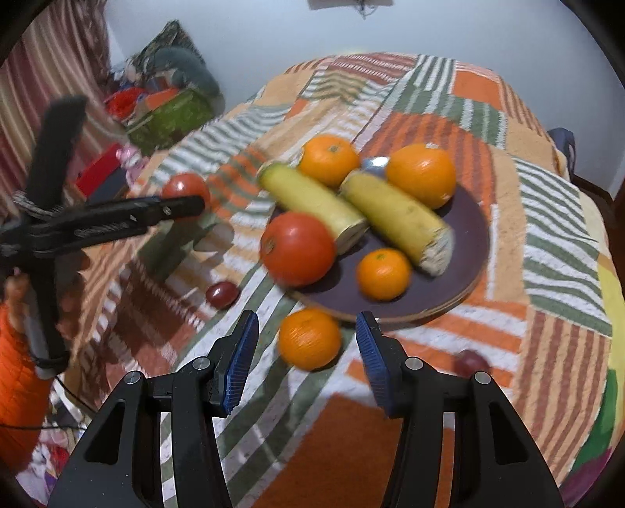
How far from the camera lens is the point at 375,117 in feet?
1.01

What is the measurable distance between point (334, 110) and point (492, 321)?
15.10 inches

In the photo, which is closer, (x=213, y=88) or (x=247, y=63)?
(x=247, y=63)

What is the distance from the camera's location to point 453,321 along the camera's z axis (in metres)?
0.13

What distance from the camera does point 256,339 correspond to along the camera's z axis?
105 mm

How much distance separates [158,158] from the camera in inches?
12.83

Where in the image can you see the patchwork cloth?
(547, 250)

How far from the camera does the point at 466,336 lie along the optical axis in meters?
0.12

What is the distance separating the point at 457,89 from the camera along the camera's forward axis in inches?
12.50

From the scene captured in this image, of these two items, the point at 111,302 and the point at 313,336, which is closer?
the point at 313,336

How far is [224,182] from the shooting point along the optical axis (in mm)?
266

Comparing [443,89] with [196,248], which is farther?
[443,89]

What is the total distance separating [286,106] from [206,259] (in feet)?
1.16

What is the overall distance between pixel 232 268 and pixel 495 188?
0.28 meters

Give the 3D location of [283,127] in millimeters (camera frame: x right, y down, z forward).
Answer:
(-34, -204, 335)

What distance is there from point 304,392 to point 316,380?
0.01 meters

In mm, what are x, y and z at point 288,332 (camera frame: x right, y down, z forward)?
(-10, 41, 130)

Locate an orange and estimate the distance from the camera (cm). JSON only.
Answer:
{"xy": [309, 338], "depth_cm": 12.5}

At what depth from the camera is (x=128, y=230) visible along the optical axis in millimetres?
111
